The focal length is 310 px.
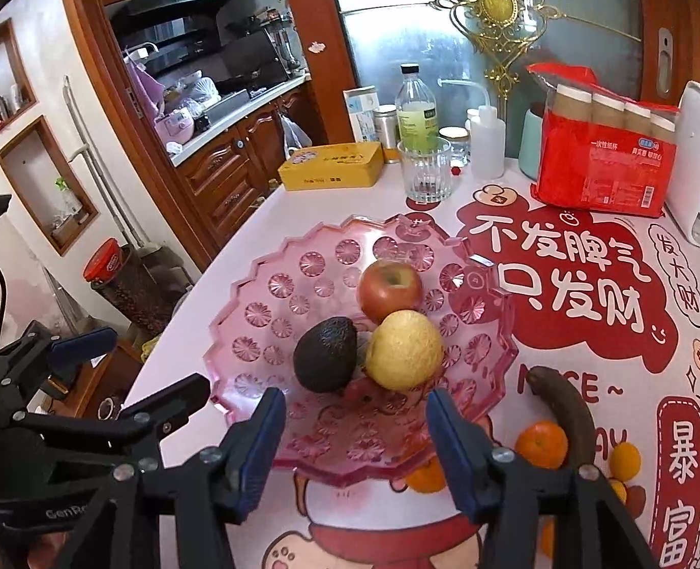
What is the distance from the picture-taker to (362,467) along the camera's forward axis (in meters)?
0.175

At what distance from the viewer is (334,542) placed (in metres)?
0.190

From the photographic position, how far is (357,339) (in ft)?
1.001

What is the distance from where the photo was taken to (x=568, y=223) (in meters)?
0.380

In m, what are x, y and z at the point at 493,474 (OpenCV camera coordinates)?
(0.038, 0.050, 0.065)

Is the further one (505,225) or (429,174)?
(429,174)

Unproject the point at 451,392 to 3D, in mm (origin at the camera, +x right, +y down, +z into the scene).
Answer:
(80, 84, 225)

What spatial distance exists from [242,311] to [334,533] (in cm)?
23.3

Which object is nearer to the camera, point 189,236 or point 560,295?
point 560,295

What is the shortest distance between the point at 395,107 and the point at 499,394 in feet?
1.727

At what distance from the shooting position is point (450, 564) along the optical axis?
15.8 cm

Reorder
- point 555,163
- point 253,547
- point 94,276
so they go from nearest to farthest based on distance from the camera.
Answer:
1. point 253,547
2. point 555,163
3. point 94,276

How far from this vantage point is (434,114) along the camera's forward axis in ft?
1.564

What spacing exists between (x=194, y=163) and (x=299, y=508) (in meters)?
1.341

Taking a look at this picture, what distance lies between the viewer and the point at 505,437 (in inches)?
8.72

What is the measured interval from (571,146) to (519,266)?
0.208 meters

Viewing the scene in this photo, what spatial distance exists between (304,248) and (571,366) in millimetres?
318

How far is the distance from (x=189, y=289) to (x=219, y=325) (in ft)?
4.132

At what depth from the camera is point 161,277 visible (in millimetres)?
1288

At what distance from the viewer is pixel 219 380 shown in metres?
0.247

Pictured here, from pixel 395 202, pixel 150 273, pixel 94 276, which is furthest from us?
pixel 150 273

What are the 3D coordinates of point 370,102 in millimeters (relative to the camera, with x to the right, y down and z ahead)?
(40, -372, 556)

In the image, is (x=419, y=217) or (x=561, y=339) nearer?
(x=561, y=339)
